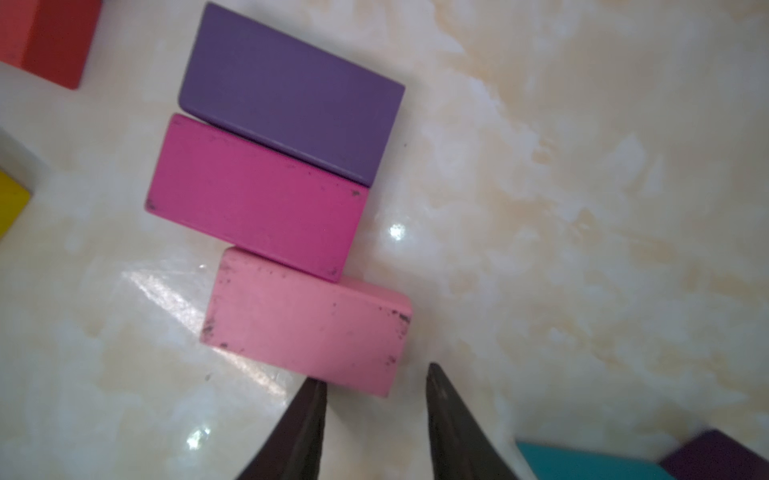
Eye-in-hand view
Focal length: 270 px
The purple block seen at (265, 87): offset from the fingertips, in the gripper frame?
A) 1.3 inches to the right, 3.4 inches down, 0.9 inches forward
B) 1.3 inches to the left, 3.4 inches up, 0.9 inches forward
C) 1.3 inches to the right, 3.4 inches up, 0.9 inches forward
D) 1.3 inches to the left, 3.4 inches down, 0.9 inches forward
B
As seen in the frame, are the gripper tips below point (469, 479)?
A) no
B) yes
A
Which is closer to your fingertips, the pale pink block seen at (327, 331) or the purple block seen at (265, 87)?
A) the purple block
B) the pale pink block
B
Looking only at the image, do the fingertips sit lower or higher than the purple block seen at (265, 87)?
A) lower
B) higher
A
